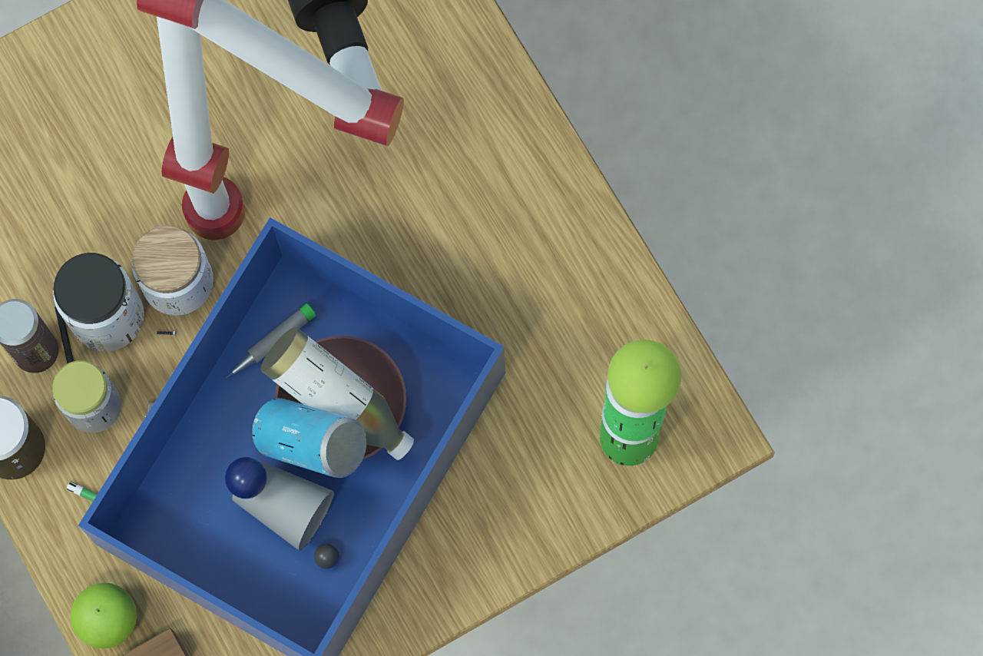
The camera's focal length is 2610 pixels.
Query: Let me check the distance from the ball seen at (x=326, y=556) to the surface at (x=347, y=25). No need to be exact.
Result: 2 feet
Query: Would you say the surface at (x=269, y=226) sits under 6 feet away from the camera? True or false?
Result: false
Query: How far back from the lens is the bottle seen at (x=333, y=389)? No need to be exact.
Result: 9 feet
Query: Estimate depth: the ball seen at (x=326, y=556). No need to be exact.
Result: 9 feet
Query: Camera-to-surface at (x=212, y=432) range? No need to be exact.
Result: 10 feet
Query: From where this photo was taken, how far away is the jar seen at (x=86, y=396)? No need to be exact.
Result: 9 feet
Query: What is the distance between the camera and the surface at (x=185, y=296)? No need to be exact.
Result: 10 feet
